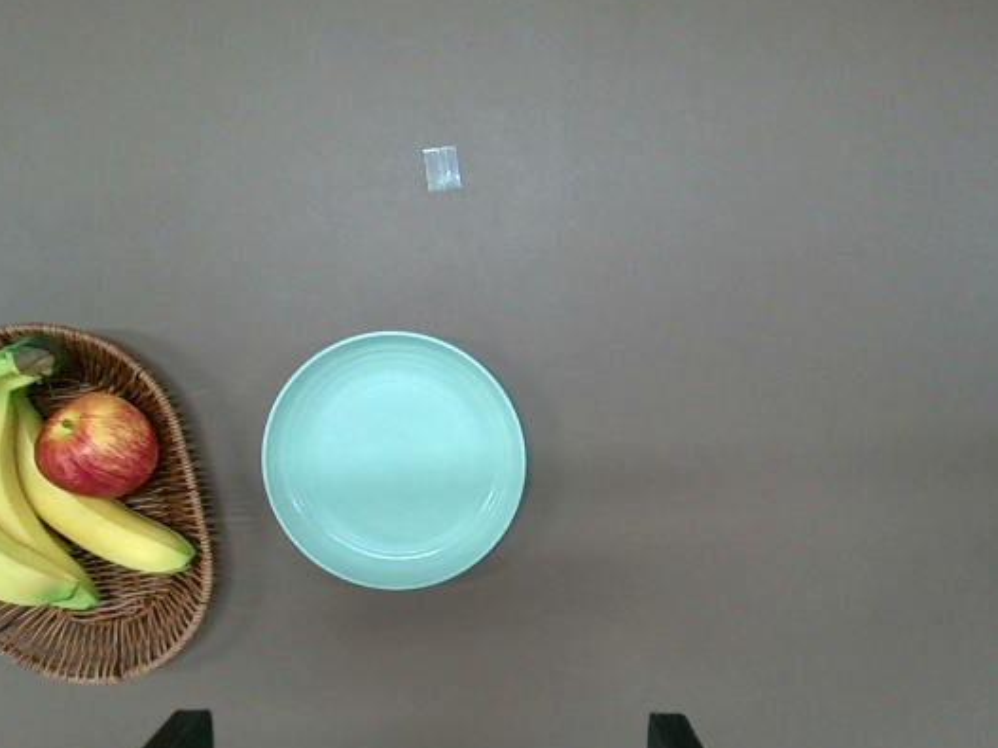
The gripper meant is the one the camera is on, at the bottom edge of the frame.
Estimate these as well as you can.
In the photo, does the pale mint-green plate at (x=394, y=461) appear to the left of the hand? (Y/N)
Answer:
Y.
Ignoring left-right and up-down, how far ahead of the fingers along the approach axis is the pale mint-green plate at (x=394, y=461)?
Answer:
Approximately 41.0 centimetres.
